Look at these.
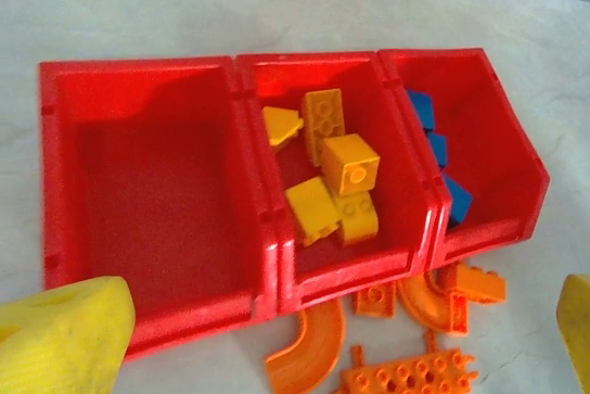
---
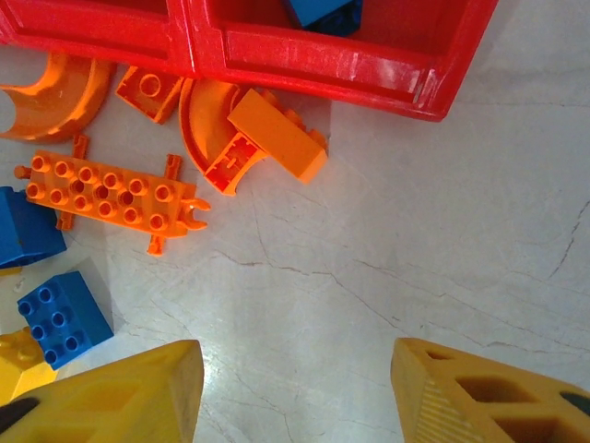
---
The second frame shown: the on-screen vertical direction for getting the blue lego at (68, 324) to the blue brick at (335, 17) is up
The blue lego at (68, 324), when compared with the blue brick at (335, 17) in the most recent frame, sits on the left.
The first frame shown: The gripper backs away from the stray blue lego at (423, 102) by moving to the left.
